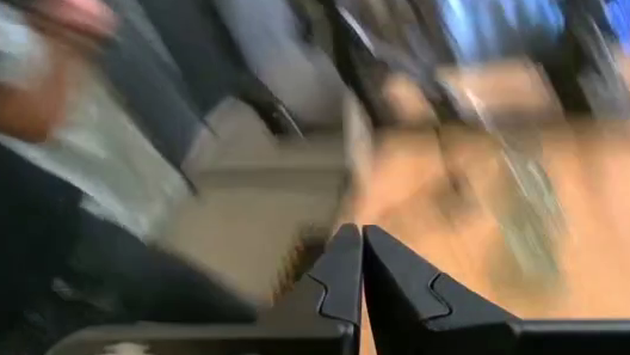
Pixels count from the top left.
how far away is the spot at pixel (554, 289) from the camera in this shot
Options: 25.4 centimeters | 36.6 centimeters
36.6 centimeters
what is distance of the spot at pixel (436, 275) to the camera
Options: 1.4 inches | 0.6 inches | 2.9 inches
2.9 inches
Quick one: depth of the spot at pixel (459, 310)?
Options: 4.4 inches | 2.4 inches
2.4 inches
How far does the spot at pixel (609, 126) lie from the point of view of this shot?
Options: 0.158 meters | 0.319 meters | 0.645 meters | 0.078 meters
0.645 meters
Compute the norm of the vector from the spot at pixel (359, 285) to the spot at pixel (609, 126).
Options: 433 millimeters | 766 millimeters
766 millimeters
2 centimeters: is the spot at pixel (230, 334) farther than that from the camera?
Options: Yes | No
Yes
